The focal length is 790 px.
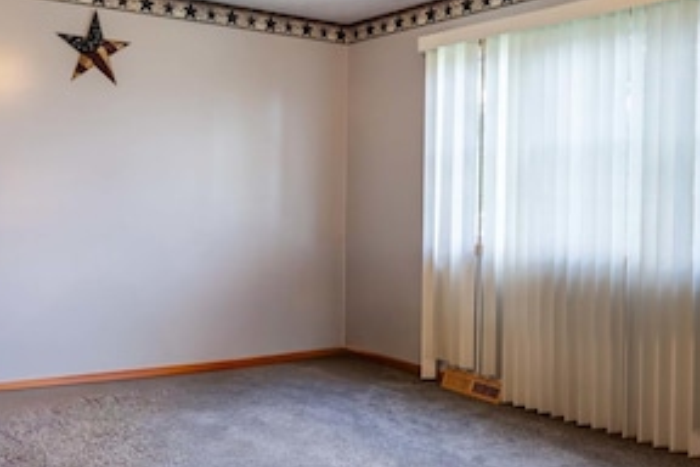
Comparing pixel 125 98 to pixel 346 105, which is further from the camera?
pixel 346 105

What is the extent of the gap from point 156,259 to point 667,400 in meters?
3.28

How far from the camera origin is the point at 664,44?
150 inches

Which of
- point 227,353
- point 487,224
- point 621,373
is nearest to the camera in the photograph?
point 621,373

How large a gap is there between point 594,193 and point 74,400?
124 inches

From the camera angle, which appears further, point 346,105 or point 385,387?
point 346,105

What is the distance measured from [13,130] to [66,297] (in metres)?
1.10

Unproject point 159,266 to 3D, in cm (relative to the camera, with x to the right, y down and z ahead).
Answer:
(-129, 22, 536)

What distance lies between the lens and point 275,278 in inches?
230

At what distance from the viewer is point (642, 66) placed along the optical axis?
12.8 feet

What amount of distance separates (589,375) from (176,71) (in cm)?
329

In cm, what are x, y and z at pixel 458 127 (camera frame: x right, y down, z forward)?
(68, -67, 496)

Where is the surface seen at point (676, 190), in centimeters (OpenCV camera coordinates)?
(157, -21, 378)

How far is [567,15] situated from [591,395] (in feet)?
6.62

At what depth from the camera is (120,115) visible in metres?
5.17

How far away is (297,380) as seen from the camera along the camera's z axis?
5.22 metres

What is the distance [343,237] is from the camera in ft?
20.2

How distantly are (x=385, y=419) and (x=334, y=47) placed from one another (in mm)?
3010

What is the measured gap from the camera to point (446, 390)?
5.01 m

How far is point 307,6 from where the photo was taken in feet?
18.0

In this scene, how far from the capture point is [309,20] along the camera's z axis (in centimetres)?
589

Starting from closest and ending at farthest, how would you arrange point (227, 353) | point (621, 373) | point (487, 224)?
point (621, 373) → point (487, 224) → point (227, 353)
